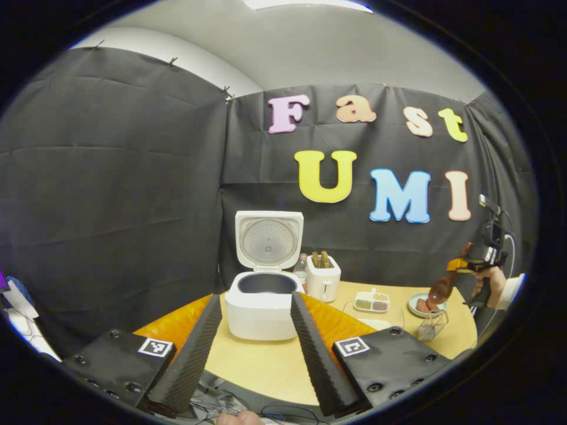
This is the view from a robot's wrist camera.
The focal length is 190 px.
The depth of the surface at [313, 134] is 42 inches.
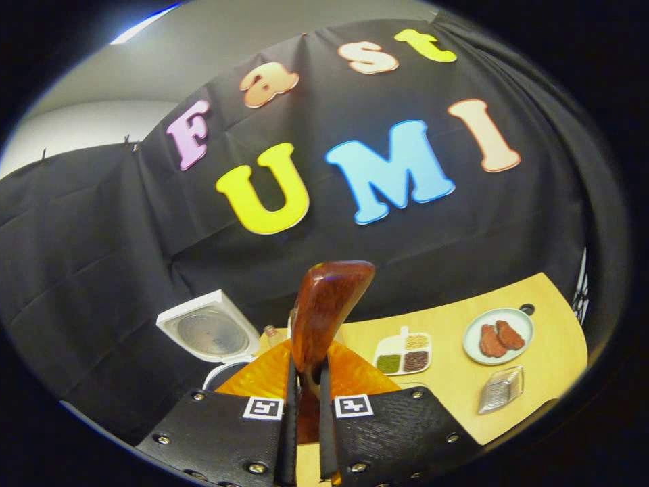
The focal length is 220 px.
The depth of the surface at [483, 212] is 22 inches.
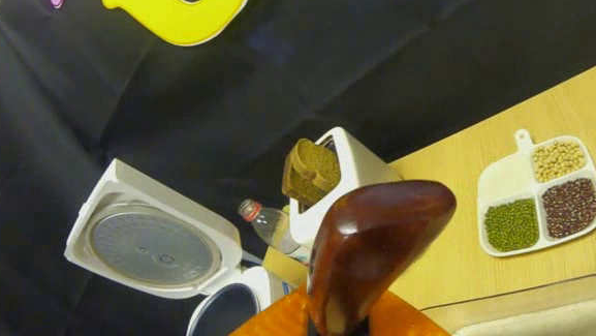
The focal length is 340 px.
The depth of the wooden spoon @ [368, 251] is 3 inches.
